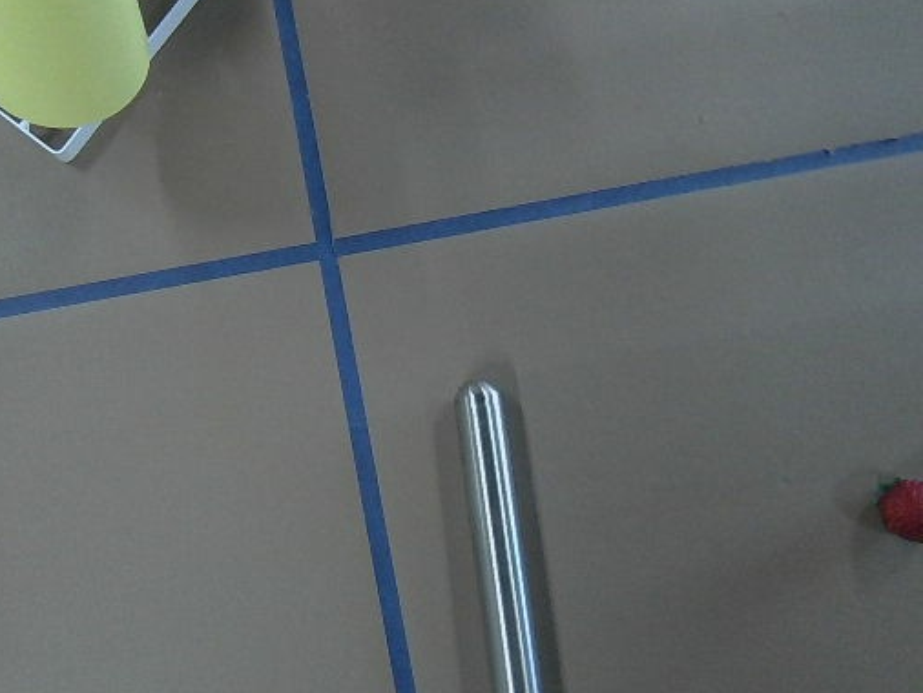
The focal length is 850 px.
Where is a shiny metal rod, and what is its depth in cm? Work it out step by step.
Pixel: (487, 458)
Opposite edges: (478, 567), (523, 561)
Span in pixels = sqrt((523 - 478)**2 + (567 - 561)**2) = 45 px
Real span ~ 2.2 cm
Distance = focal length * real span / span in pixels = 850 * 2.2 / 45 = 41.6 cm
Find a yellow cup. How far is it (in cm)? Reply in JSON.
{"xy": [57, 39], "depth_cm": 32.2}
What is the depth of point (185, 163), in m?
0.450
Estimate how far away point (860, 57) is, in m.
0.441
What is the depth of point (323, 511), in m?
0.432
